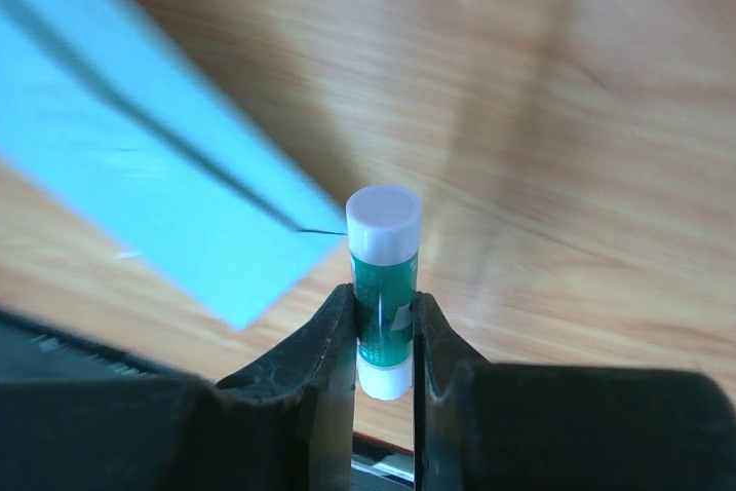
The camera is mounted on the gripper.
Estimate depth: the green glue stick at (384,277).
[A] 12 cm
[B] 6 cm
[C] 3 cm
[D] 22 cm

[A] 12 cm

